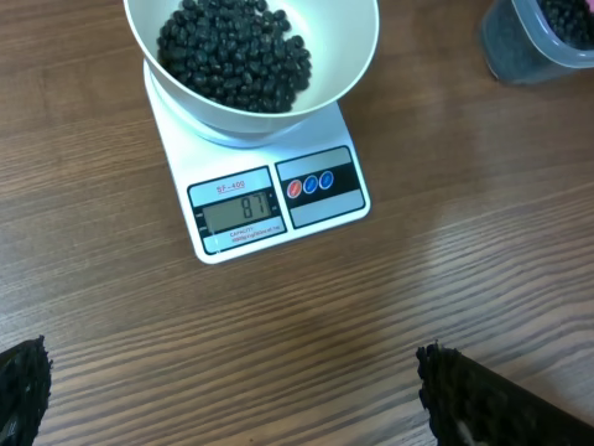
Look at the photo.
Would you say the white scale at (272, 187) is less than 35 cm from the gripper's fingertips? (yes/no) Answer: yes
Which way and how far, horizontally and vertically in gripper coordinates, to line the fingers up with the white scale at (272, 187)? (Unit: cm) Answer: Aligning the claw with the white scale at (272, 187) in the gripper frame takes 2.2 cm to the right and 4.3 cm down.
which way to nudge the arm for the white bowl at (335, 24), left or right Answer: With respect to the fingers, the white bowl at (335, 24) is located on the right.
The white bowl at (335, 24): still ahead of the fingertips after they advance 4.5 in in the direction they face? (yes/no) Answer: yes
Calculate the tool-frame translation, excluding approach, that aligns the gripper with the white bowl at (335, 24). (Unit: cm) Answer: The sideways and vertical offset from the gripper's axis to the white bowl at (335, 24) is 6.9 cm to the right and 7.5 cm up.
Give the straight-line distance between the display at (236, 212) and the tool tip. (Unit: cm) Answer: The display at (236, 212) sits 22.0 cm from the gripper's fingertips.
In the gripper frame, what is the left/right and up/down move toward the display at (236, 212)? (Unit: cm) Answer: To line the gripper up with the display at (236, 212) in its own frame, it should move 0.6 cm to the left and 5.7 cm down.
